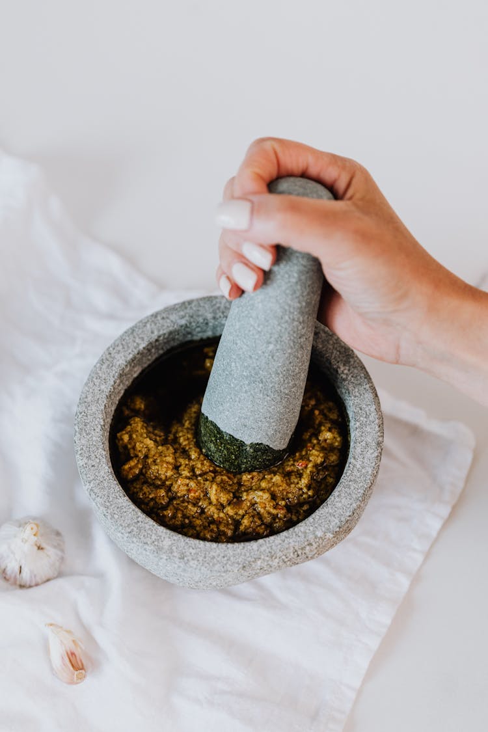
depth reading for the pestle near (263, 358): 0.645 metres
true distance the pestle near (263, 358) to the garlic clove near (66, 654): 0.191 metres
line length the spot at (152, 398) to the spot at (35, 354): 0.111 metres
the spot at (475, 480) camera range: 0.777 metres
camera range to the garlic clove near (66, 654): 0.680 metres
